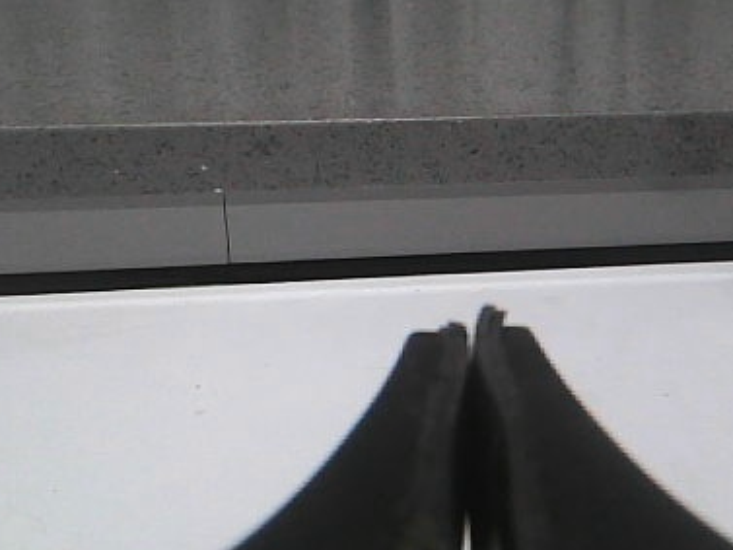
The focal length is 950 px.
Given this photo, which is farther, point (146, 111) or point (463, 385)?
point (146, 111)

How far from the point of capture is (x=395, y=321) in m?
0.506

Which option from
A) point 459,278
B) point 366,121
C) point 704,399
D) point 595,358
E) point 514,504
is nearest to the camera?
point 514,504

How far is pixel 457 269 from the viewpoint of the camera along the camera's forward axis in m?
0.555

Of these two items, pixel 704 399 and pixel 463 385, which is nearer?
pixel 463 385

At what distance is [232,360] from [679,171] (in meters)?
0.259

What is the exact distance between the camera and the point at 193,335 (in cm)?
50.1

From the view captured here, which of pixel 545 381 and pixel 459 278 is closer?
pixel 545 381

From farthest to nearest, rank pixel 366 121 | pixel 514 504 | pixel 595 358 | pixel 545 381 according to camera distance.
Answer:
pixel 366 121
pixel 595 358
pixel 545 381
pixel 514 504

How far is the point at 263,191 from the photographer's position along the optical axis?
1.704ft

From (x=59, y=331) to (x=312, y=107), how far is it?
0.171m

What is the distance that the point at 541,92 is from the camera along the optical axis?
53.5 centimetres

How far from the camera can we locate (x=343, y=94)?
0.539 meters

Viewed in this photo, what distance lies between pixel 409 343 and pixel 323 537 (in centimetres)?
4.6

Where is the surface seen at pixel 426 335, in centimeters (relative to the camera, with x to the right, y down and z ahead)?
(0.8, 0.8, 12.4)

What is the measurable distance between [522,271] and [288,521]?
49.1cm

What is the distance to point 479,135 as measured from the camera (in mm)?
502

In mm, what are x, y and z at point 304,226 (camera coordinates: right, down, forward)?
(-34, -27, 538)

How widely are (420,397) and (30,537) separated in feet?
1.044

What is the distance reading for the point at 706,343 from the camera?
47.3 cm

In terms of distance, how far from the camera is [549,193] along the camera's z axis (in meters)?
0.531

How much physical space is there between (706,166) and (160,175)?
0.970ft

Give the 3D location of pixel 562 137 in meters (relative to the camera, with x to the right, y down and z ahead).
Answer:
(0.106, -0.074, 0.503)
